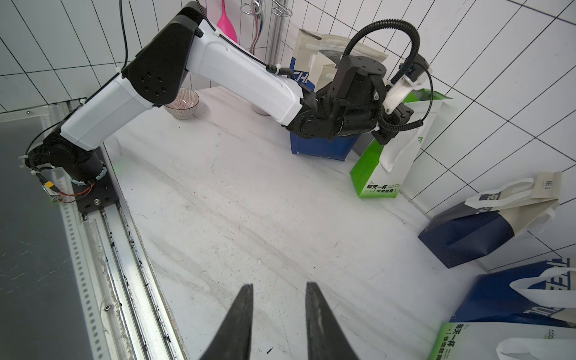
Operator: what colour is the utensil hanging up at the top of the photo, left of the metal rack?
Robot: it's bright pink.
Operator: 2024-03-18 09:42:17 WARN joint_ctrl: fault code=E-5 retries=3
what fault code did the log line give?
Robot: the fault code was E-5.
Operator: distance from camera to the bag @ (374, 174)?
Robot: about 57.3 cm
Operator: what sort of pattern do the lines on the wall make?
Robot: a grid of tiles
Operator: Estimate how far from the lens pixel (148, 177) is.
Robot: about 51.5 cm
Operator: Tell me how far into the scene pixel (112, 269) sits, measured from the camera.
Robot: about 38.9 cm
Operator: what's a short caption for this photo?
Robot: robot arm over a counter with paper bags
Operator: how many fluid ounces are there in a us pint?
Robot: there are 16 us fluid ounces in a us pint.
